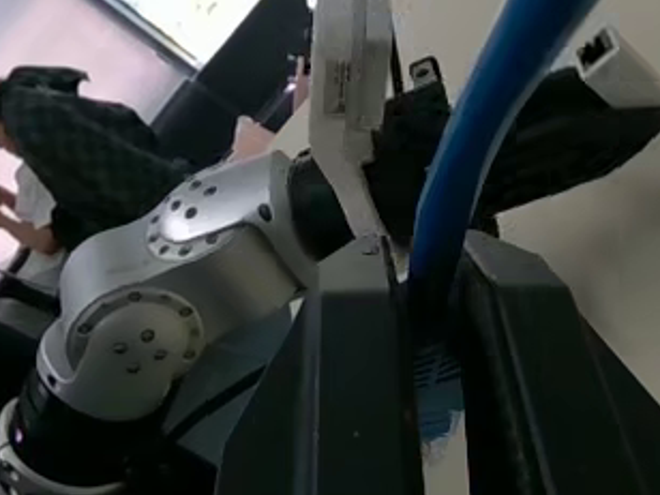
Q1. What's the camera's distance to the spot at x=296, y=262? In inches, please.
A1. Roughly 13.2 in.

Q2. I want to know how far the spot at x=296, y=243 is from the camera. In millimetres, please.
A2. Roughly 331 mm.

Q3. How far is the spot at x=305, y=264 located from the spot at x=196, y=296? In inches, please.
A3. Roughly 1.8 in.

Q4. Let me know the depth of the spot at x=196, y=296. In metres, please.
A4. Roughly 0.335 m.

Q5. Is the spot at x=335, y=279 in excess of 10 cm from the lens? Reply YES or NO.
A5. NO.

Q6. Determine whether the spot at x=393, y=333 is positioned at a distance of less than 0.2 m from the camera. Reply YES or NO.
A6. YES.

